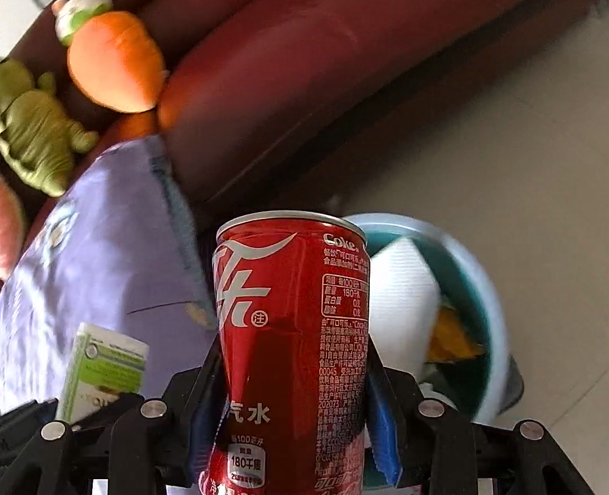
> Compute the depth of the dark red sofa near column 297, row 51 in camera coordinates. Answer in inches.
21.0
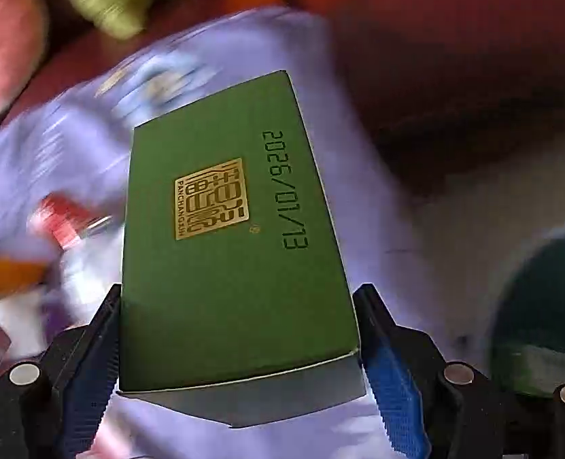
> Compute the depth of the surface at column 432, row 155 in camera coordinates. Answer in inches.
26.5
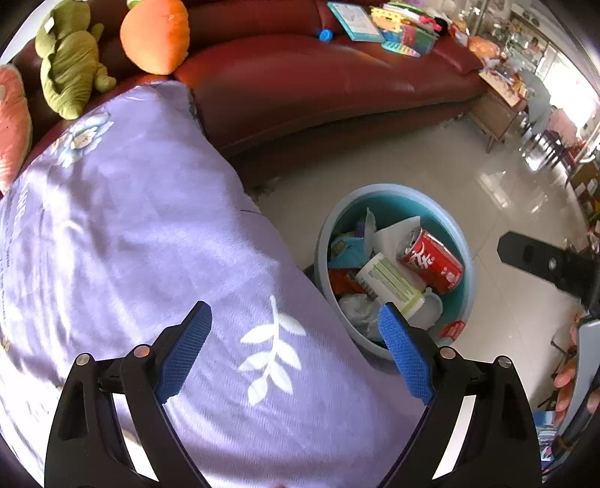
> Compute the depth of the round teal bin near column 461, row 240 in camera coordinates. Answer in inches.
10.7
